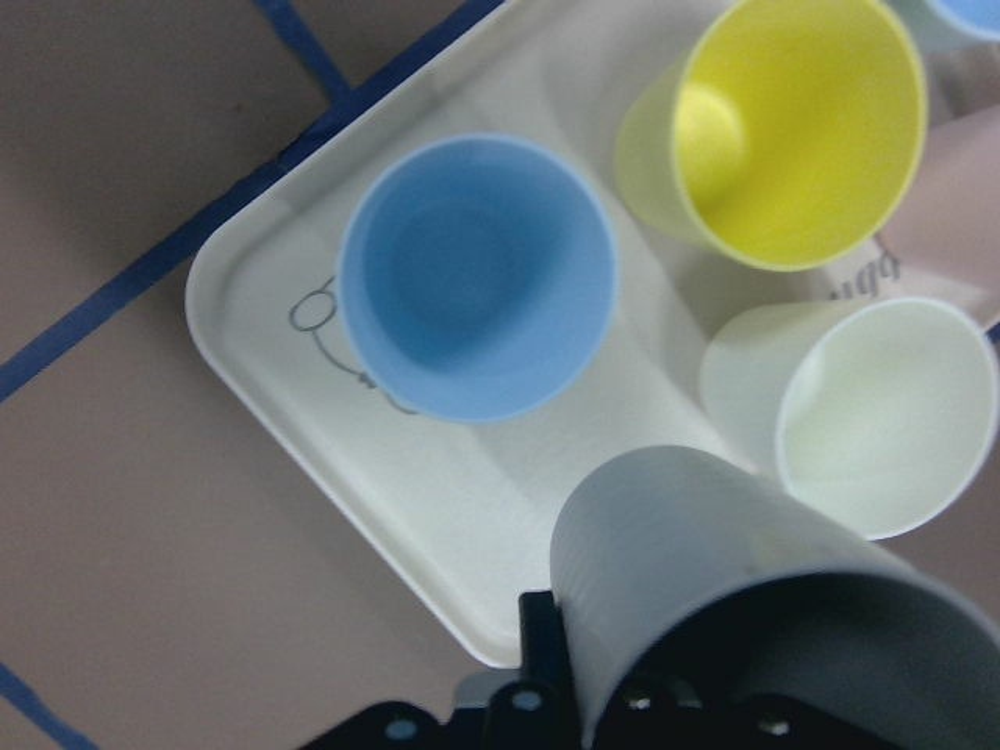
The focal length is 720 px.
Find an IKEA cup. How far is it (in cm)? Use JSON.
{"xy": [769, 152], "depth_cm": 28.1}
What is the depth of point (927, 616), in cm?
14.0
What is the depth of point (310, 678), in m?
0.31
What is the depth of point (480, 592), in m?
0.31
